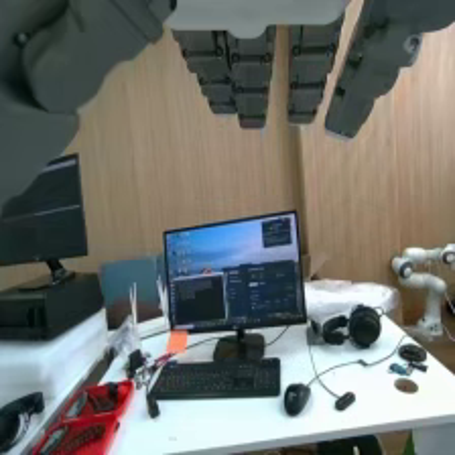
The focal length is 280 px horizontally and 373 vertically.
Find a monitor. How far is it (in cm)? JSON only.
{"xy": [236, 273], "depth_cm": 109.6}
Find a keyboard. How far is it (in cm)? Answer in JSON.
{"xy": [216, 378], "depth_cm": 95.7}
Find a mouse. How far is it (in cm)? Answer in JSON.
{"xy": [297, 399], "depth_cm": 78.8}
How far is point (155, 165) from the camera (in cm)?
285.1
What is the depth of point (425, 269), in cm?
264.6
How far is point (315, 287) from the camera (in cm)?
119.0
